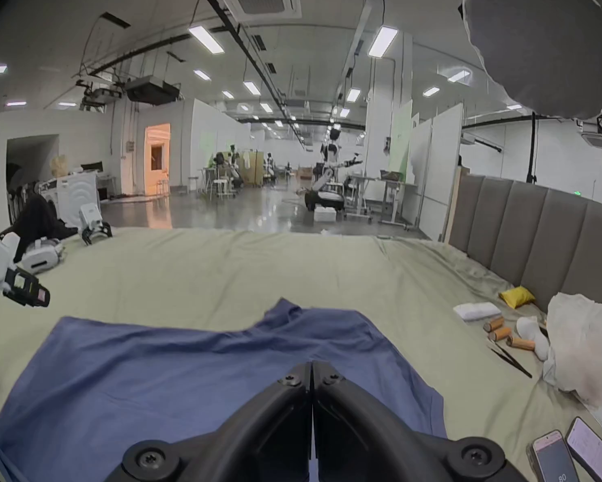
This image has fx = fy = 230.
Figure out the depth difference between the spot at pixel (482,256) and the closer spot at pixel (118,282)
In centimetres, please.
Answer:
21.6
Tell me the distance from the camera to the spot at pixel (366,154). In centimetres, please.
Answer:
536.1
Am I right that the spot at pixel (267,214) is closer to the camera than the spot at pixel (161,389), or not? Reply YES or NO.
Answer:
NO
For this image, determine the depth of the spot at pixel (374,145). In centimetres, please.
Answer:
526.8
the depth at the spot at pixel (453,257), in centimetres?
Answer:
76.0
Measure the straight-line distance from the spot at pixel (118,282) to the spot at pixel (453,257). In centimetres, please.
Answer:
110.3
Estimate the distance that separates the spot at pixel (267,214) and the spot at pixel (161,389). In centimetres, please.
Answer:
371.8
